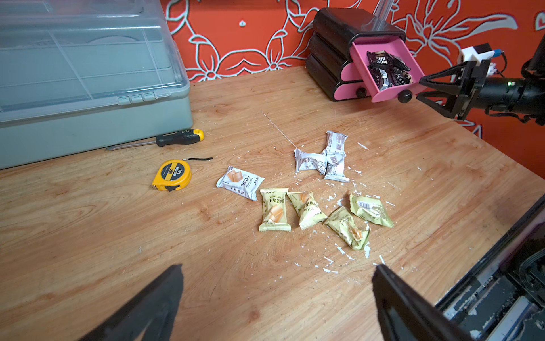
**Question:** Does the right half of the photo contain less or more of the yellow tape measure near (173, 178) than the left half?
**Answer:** less

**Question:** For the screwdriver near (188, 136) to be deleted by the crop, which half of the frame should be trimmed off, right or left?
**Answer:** left

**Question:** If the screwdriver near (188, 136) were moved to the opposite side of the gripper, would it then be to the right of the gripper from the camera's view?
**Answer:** yes

